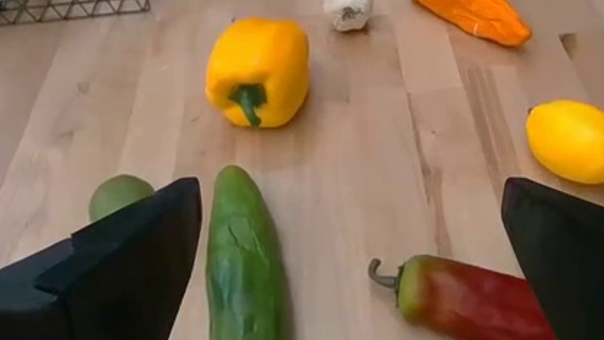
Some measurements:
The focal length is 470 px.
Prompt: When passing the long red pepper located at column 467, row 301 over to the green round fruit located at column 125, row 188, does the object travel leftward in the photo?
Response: yes

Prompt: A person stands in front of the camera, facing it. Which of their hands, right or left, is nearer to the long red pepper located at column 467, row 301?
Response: left

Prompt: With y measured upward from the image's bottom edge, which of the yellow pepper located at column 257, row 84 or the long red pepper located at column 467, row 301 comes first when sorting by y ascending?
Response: the long red pepper

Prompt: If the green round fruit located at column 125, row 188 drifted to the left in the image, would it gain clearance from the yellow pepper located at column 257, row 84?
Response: yes

